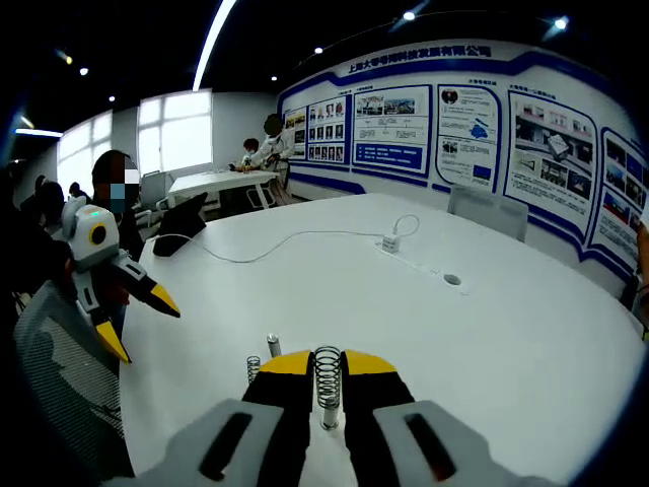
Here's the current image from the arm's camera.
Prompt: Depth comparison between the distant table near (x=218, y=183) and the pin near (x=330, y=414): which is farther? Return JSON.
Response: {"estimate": "distant table"}

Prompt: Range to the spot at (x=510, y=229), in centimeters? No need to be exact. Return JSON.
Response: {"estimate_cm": 73}

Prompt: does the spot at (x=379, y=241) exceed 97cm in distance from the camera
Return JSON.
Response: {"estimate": false}

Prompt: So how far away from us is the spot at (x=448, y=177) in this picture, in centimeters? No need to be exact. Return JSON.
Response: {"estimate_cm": 181}

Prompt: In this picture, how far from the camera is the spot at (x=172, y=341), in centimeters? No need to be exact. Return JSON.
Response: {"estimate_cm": 23}

